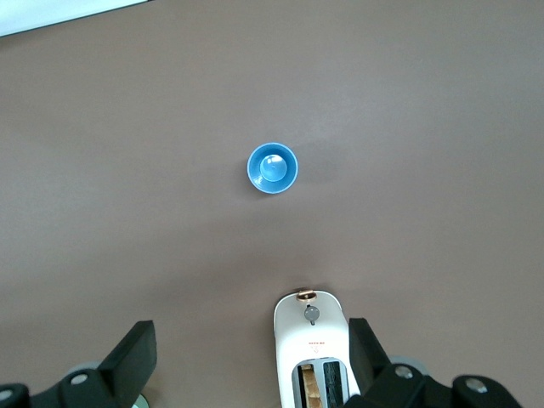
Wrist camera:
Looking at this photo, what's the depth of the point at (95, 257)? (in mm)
Maybe 674 millimetres.

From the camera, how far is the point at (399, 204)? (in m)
About 0.638 metres from the camera.

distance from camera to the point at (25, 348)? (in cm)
About 70.3 centimetres from the camera.

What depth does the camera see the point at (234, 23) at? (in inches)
That's 23.8 inches.

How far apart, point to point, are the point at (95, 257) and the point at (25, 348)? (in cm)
It's about 26.4 centimetres.

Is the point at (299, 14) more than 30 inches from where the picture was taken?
No

